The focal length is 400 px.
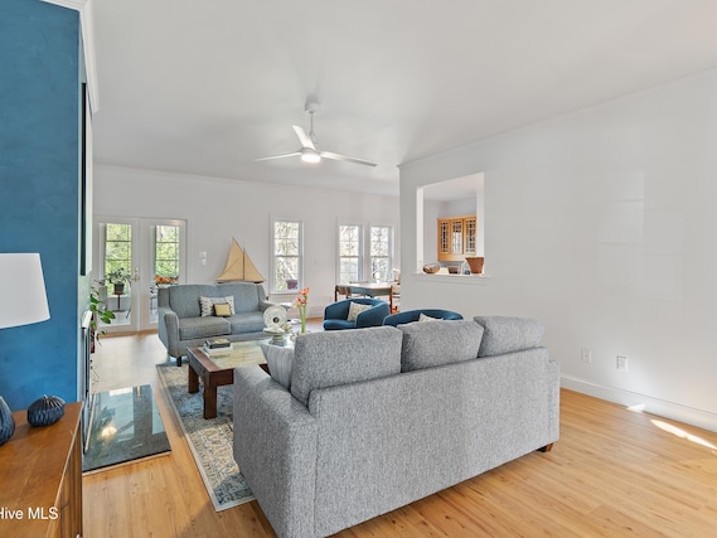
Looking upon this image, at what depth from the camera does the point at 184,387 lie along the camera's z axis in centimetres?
373

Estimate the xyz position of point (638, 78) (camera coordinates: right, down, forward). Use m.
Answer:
(2.19, -1.49, 3.22)

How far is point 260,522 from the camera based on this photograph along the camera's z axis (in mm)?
1865

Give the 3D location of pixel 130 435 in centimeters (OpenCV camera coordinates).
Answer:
(-156, 114, 270)

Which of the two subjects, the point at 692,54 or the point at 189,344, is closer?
the point at 692,54

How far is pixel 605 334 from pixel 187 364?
14.1 ft

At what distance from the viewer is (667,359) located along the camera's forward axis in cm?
331

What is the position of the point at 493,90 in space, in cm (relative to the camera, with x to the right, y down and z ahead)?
(113, -150, 341)

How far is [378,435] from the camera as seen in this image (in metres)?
1.80

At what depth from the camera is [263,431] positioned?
69.7 inches

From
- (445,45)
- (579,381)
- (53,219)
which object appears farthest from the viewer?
(579,381)

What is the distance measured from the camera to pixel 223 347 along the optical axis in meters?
3.74

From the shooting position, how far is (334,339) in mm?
1788

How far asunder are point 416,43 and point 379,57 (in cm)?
28

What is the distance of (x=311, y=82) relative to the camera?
10.5ft

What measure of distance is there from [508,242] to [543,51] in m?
2.16

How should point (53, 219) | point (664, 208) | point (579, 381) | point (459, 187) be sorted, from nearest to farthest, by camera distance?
1. point (53, 219)
2. point (664, 208)
3. point (579, 381)
4. point (459, 187)

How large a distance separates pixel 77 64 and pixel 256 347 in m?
2.61

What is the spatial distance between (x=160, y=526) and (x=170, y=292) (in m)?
3.61

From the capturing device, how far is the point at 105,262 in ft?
20.3

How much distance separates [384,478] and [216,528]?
0.81 meters

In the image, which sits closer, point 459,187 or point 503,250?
point 503,250

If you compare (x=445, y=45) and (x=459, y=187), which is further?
(x=459, y=187)
